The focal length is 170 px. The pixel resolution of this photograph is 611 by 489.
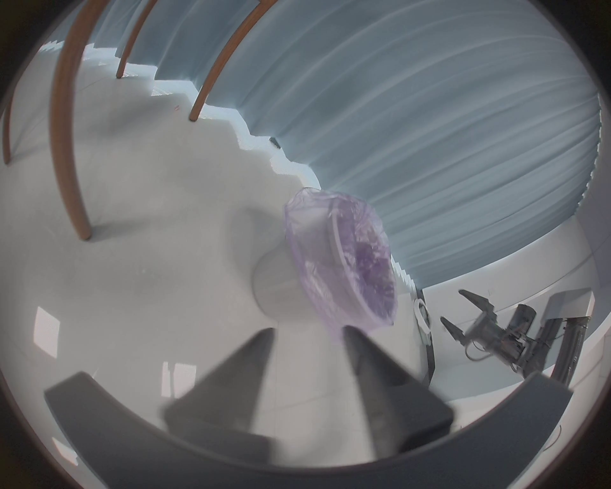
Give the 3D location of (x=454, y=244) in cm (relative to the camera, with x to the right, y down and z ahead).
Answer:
(120.5, -0.3, 105.1)

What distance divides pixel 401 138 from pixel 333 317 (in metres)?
0.644

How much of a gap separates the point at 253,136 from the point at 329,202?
0.538 metres

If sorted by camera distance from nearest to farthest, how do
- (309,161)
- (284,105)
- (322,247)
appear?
(322,247) → (284,105) → (309,161)

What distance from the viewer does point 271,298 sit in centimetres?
31.0

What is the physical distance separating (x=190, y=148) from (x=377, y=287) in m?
0.555

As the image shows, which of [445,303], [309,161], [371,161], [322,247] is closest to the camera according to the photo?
[322,247]

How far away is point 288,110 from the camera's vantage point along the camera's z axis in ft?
1.531

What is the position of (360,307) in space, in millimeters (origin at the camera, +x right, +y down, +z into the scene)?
(70, 79, 195)

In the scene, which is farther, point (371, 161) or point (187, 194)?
point (371, 161)

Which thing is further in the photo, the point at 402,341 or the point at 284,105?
the point at 402,341

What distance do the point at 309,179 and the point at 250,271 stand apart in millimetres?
539

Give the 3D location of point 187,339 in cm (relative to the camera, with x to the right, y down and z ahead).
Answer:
(-19.5, 15.8, 21.4)

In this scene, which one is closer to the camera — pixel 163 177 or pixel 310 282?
pixel 310 282

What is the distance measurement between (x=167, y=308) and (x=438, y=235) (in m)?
1.431

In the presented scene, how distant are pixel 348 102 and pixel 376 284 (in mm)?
537

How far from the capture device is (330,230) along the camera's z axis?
0.657 feet

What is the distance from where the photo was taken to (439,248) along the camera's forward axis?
111.3 centimetres

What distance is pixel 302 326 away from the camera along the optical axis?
411 mm

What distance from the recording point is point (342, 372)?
44.3 centimetres

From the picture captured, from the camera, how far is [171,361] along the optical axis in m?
0.178

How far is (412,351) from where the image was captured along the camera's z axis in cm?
106.9

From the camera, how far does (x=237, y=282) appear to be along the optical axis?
33.0 centimetres
